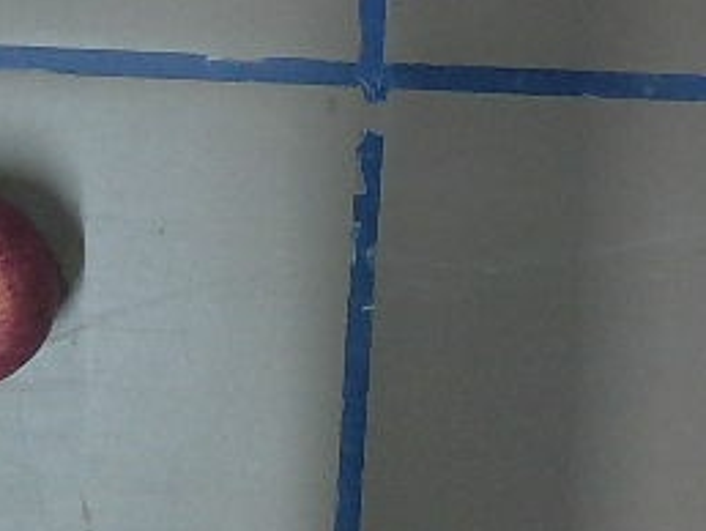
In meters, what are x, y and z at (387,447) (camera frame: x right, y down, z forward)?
(0.013, 0.072, 0.511)

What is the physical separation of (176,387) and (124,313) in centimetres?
3.6

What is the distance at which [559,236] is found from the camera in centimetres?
49.7

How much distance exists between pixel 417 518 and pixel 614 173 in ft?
0.513

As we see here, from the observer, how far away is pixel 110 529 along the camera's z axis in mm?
512

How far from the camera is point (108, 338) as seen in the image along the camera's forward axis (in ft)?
1.621

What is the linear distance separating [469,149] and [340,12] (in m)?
0.071

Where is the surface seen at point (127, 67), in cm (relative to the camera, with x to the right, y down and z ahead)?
(-8.5, -7.5, 47.1)

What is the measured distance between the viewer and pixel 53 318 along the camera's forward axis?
18.09 inches

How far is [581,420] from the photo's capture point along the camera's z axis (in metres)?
0.514

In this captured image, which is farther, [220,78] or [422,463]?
[422,463]

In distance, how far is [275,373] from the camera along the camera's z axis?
0.502 meters

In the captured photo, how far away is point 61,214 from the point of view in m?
0.482

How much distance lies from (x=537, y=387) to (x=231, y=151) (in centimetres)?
15.1

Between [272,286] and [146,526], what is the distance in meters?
0.111

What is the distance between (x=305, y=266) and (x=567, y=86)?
0.120 m

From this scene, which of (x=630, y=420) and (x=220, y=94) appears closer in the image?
(x=220, y=94)

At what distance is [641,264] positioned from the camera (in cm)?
50.2

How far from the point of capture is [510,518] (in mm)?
521

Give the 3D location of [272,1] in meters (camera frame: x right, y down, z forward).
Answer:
(-0.030, -0.099, 0.469)
